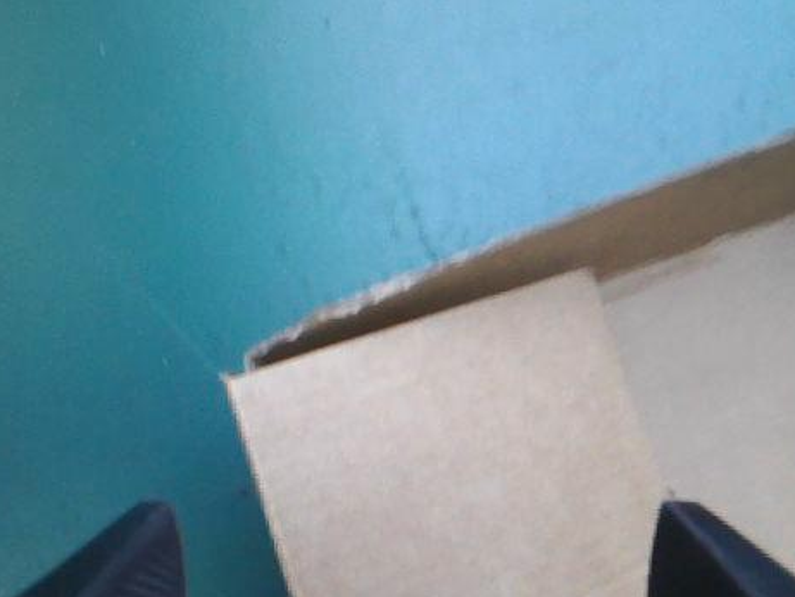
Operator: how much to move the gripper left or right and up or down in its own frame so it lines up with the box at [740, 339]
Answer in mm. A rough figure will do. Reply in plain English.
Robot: In the end effector's frame, pointing the fingers straight at the box at [740, 339] calls for a shift of 108 mm to the right and 29 mm down.
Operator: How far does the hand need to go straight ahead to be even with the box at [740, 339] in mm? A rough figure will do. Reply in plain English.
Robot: In the pointing direction, the distance still to close between the jaws and the box at [740, 339] is 167 mm.
